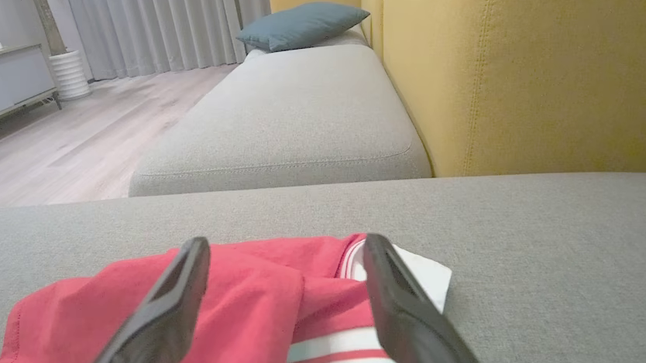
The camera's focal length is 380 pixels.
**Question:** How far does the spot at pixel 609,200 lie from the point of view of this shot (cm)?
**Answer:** 40.5 cm

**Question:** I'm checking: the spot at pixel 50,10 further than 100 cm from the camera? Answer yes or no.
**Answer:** yes

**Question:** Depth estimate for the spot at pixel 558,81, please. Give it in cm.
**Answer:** 52.5 cm

